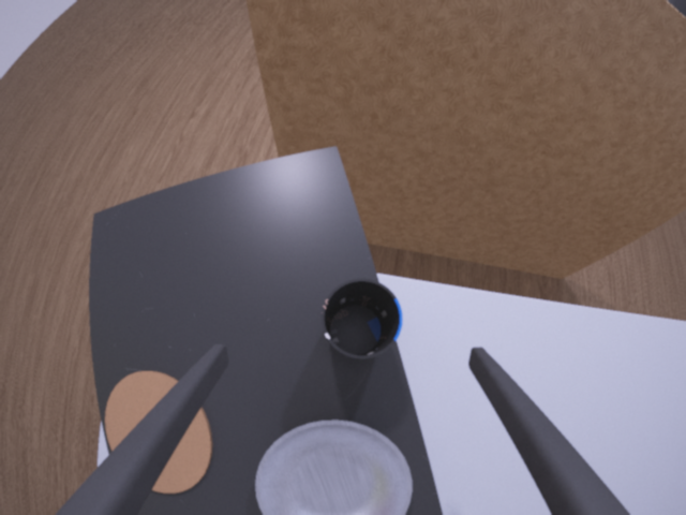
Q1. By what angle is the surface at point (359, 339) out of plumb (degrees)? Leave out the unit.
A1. 90

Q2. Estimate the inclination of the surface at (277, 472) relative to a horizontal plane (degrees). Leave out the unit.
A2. 46

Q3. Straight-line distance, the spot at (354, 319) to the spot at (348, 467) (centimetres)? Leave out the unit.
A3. 11.3

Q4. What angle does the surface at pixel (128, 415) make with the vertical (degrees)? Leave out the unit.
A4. 90

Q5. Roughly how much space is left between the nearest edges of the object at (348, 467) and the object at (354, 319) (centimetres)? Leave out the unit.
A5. 4.2

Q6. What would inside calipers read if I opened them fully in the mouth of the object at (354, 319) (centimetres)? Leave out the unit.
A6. 4.3

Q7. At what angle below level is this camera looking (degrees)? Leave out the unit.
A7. 70

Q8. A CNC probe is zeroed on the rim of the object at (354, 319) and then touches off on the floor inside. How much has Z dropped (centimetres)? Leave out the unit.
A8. 5.8

